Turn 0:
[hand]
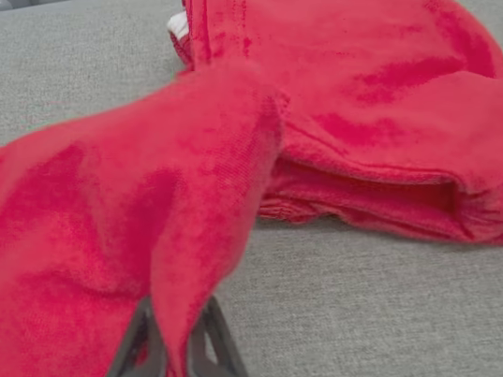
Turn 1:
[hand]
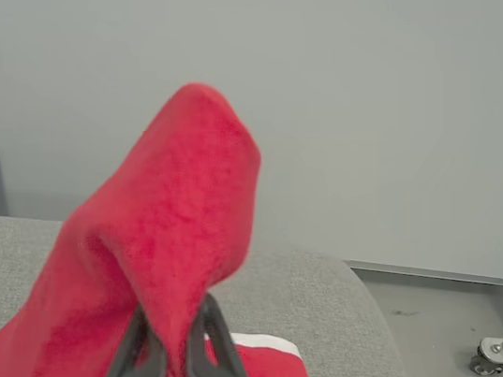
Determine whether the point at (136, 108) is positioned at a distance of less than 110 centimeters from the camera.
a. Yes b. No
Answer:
a
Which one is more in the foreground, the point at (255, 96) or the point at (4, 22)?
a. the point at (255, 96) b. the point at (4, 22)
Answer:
b
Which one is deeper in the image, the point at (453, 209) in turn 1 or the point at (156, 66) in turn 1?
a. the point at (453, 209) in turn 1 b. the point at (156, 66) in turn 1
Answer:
a
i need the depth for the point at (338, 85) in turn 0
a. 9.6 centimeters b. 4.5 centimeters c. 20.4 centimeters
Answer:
c
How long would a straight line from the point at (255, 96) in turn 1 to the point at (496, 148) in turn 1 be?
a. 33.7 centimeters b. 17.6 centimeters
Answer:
a
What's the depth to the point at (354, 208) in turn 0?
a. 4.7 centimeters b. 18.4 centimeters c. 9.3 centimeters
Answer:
b
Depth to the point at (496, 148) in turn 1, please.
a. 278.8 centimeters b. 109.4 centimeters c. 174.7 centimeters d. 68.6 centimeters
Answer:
d
